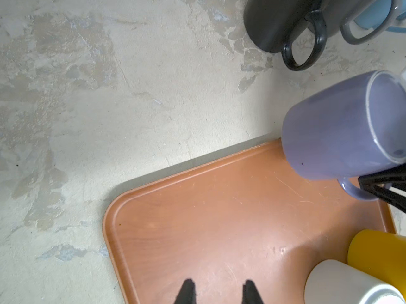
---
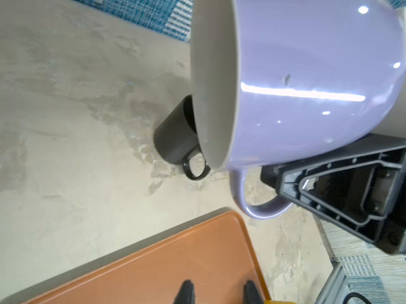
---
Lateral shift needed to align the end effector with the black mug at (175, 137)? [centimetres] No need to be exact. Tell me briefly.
For the black mug at (175, 137): 8 centimetres to the left.
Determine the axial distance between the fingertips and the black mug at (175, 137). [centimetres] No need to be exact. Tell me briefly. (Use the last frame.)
Something like 27 centimetres.
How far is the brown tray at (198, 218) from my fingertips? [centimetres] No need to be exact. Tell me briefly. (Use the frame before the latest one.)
Estimated at 16 centimetres.
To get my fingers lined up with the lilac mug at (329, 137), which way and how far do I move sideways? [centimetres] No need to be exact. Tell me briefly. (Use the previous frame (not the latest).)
About 10 centimetres to the right.
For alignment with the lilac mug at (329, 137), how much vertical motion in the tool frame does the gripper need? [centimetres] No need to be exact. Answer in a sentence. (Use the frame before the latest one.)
It's 3 centimetres up.
